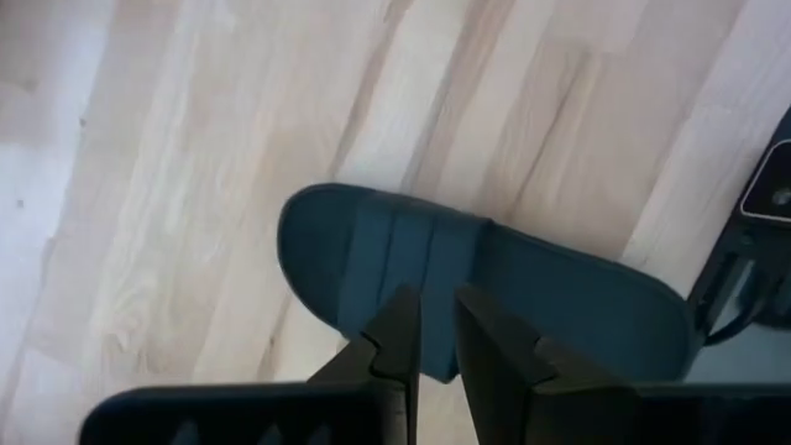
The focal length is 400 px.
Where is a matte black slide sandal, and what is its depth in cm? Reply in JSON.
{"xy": [368, 240], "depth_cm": 21.3}
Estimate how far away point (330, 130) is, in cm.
26.2
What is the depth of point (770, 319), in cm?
21.8
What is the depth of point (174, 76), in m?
0.277
